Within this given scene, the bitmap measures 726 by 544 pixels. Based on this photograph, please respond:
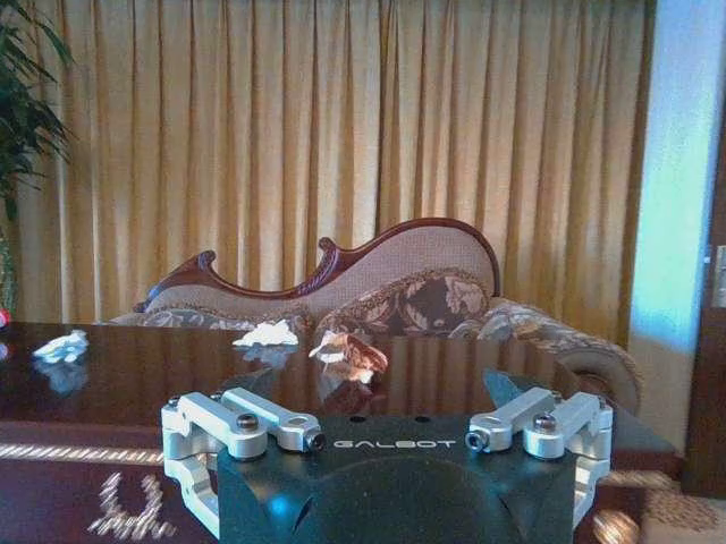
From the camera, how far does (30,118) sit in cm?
197.0

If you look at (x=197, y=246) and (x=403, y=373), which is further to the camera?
(x=197, y=246)

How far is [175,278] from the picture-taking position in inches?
82.28

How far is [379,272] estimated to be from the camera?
79.92 inches

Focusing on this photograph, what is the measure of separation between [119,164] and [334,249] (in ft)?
4.848

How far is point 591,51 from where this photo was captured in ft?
8.292

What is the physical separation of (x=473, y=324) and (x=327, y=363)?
3.330 ft

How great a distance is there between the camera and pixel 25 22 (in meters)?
2.407

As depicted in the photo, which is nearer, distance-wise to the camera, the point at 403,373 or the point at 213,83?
the point at 403,373

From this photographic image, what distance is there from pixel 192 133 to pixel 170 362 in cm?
220.0

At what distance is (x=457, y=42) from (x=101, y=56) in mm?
2045

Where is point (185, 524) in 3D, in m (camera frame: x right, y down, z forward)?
(-0.196, 0.285, 0.500)

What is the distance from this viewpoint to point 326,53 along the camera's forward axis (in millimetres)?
2514

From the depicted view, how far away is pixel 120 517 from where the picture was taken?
0.502 metres

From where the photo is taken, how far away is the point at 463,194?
2624mm

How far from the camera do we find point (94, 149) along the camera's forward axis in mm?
2581

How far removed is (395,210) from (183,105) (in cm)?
136.8

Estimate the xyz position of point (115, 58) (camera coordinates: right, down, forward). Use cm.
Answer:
(-139.2, -123.9, 252.4)

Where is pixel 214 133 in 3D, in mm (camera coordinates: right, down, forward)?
(-826, -815, 2558)

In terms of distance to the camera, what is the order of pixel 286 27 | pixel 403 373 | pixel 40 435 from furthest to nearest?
1. pixel 286 27
2. pixel 403 373
3. pixel 40 435

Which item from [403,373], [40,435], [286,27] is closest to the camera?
[40,435]

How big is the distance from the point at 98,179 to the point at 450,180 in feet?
6.828

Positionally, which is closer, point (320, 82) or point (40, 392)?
point (40, 392)
